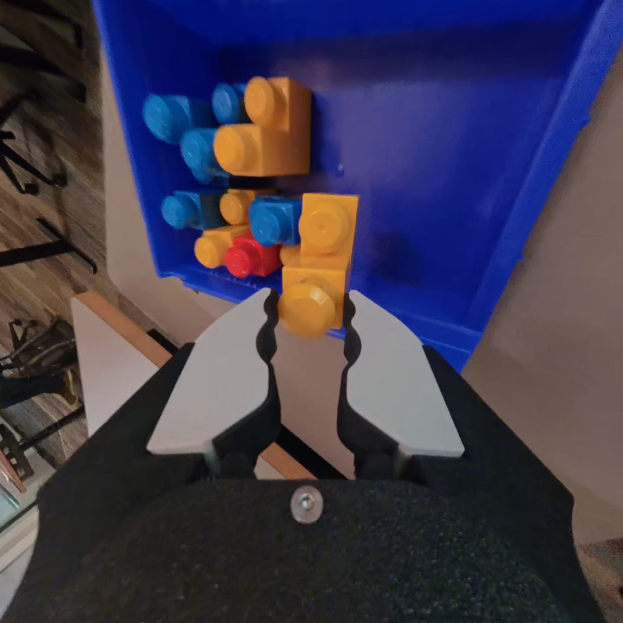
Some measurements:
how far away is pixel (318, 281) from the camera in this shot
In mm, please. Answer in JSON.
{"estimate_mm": 133}
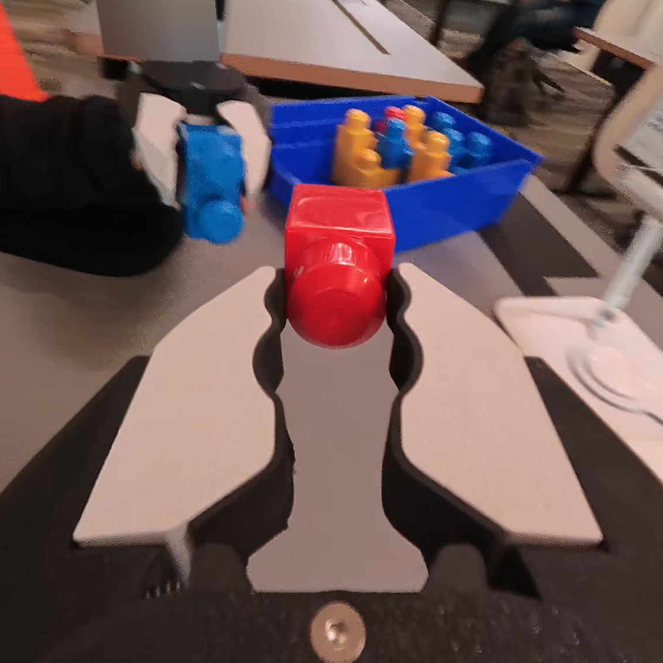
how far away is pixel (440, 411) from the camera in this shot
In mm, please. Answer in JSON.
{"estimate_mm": 82}
